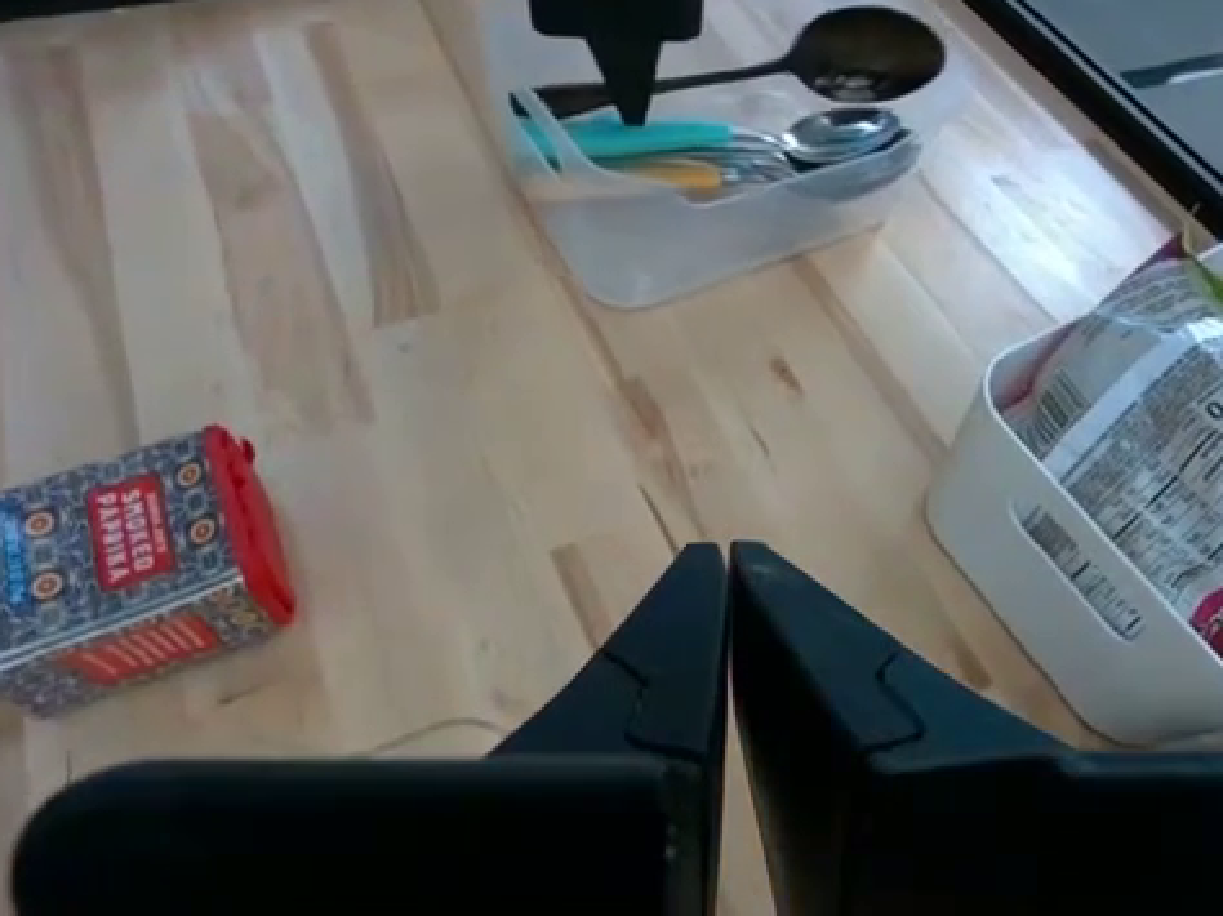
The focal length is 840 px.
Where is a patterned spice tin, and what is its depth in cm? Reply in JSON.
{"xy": [109, 568], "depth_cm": 25.4}
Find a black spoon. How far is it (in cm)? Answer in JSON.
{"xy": [873, 50], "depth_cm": 40.5}
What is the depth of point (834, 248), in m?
0.42
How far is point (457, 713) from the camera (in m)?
0.28
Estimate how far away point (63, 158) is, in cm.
40.7
